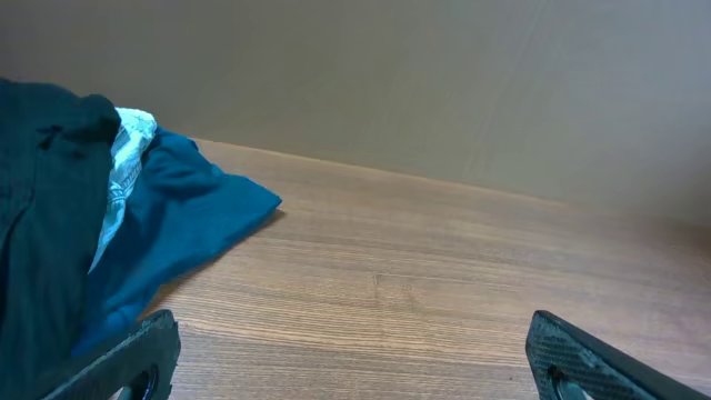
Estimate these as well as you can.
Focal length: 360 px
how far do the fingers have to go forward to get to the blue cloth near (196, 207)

28.3 cm in the pointing direction.

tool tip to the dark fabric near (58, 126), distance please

I'd put it at 40.2 cm.

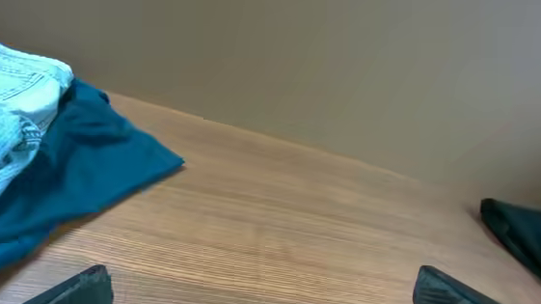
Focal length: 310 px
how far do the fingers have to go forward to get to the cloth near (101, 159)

27.2 cm in the pointing direction.

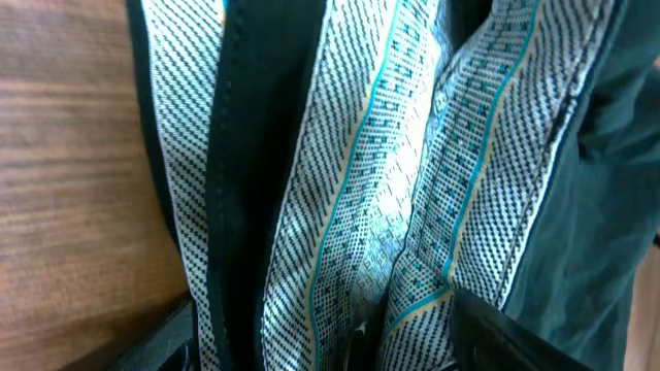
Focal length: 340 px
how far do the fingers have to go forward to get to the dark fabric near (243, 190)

1.2 cm in the pointing direction.

